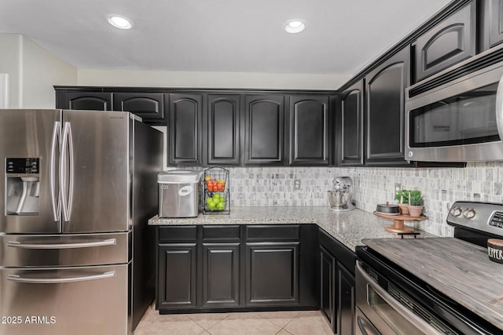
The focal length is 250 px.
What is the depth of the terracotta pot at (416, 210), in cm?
178.7
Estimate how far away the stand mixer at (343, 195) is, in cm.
270.5
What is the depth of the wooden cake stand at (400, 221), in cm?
170.7
